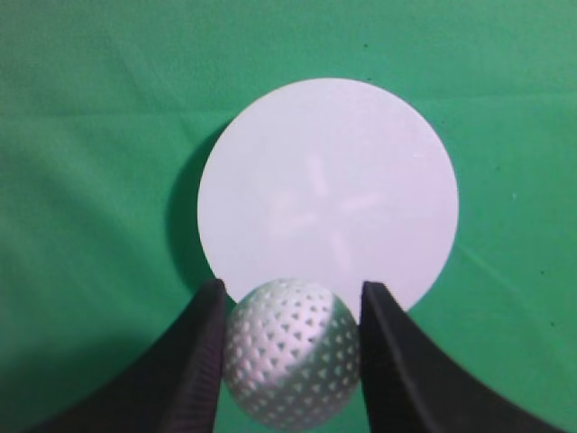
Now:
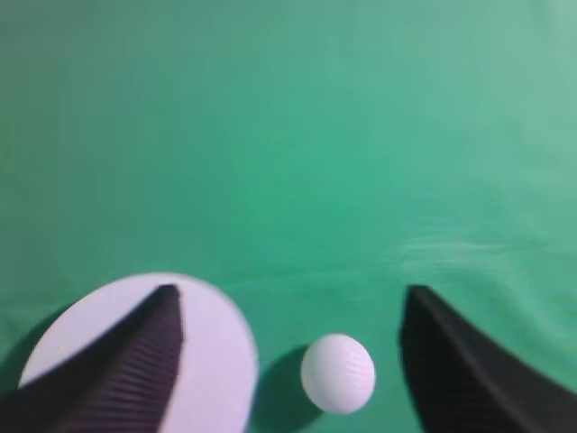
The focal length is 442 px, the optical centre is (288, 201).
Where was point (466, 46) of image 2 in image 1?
out of view
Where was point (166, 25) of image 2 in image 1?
out of view
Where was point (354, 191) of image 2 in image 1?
out of view
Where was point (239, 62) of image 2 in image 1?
out of view
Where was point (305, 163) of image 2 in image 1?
out of view
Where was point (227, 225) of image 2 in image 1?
[430, 28]
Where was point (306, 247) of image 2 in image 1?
[538, 58]
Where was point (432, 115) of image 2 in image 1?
out of view
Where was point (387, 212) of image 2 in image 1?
out of view
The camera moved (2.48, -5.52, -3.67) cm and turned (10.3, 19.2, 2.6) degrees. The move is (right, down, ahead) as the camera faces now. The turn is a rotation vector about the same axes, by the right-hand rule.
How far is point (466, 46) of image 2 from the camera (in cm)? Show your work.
Same point in image 1: out of view, so can't triangulate
Estimated depth ≈ 29.7 cm
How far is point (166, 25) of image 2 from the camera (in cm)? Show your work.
Same point in image 1: out of view, so can't triangulate
Estimated depth ≈ 25.9 cm
